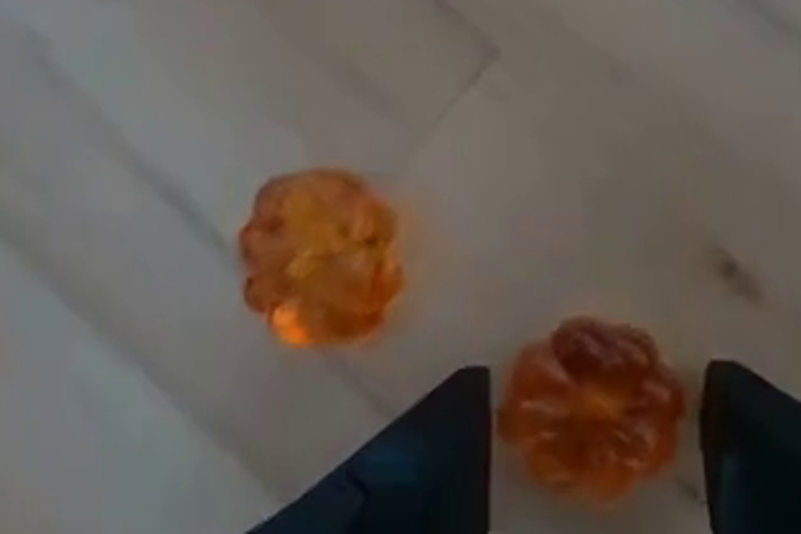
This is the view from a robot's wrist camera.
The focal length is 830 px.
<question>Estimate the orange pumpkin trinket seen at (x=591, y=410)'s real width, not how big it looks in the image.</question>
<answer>0.021 m</answer>
